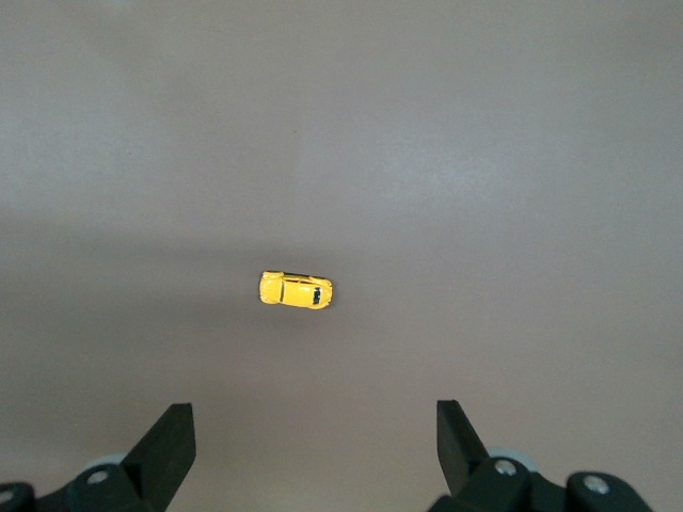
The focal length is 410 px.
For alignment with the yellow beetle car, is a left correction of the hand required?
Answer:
yes
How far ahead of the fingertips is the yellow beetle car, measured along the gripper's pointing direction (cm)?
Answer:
41.4
